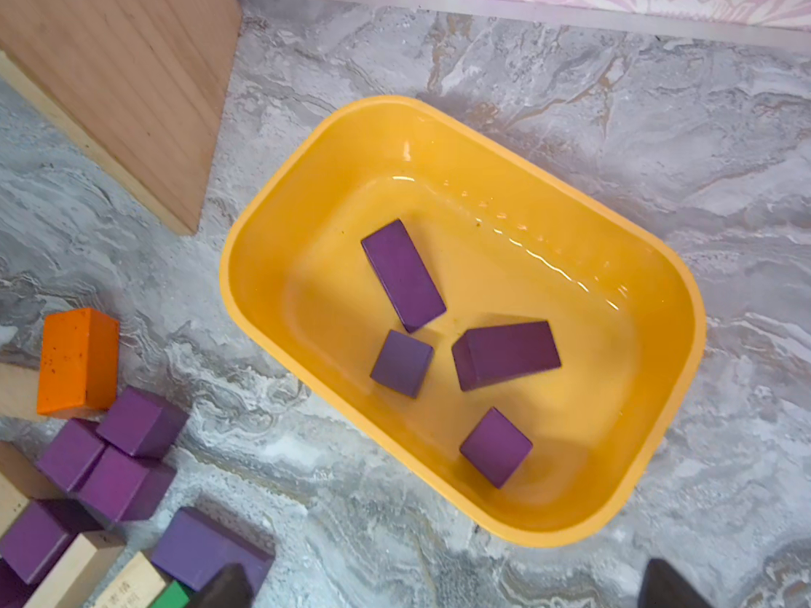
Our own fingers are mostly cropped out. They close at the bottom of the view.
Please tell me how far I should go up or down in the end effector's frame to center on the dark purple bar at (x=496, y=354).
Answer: Move 6.3 centimeters down.
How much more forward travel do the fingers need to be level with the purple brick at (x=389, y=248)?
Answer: Something like 23.5 centimeters.
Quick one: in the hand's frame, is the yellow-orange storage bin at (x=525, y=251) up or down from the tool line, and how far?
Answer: Move 2.6 centimeters down.
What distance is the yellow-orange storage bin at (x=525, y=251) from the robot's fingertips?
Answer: Close to 25.6 centimeters.
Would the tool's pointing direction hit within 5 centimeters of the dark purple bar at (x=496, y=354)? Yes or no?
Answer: No
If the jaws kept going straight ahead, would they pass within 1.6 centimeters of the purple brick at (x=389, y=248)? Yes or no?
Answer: No
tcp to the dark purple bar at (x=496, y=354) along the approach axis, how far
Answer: 18.7 centimeters.
